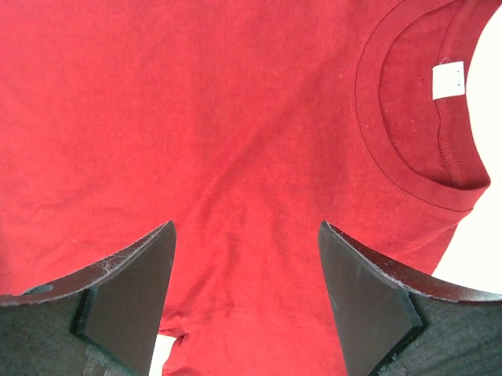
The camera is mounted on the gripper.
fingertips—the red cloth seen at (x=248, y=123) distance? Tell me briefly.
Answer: That's about 6.4 inches.
